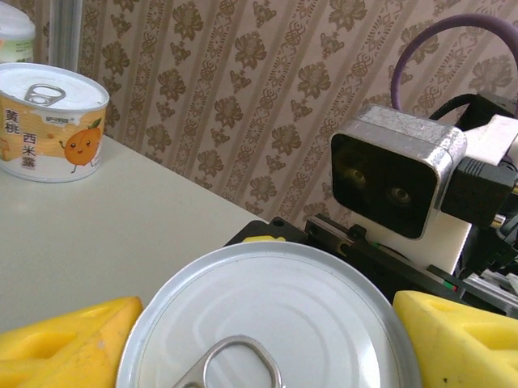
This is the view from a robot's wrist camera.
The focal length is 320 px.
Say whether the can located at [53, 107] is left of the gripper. yes
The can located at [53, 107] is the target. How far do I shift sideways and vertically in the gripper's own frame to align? 5.6 in left, then 1.3 in up
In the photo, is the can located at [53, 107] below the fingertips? no
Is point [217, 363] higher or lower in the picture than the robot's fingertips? lower
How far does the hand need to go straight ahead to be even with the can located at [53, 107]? around 5.6 in
